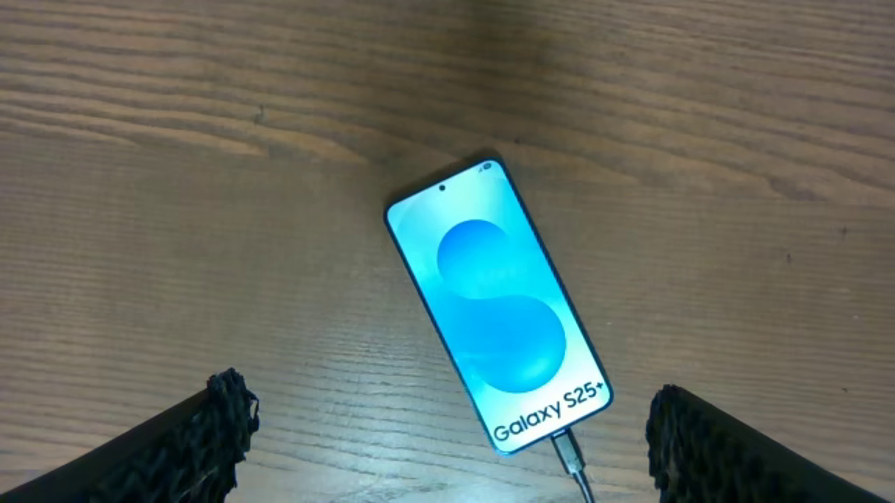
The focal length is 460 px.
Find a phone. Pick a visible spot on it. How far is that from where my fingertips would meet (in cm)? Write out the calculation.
Where the fingertips would meet: pixel (446, 412), depth ≈ 9.5 cm
Phone: pixel (457, 221), depth ≈ 25.8 cm
Forward = object depth − fingertip depth = 25.8 − 9.5 = 16.3 cm
Right of the fingertips ≈ 0.5 cm
Down from the fingertips ≈ -5.1 cm
Total distance = √(forward² + right² + down²) = √(16.3² + 0.5² + (-5.1)²) = 17.1 cm
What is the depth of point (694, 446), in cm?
8.0
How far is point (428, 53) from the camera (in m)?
0.27
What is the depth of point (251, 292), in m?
0.26
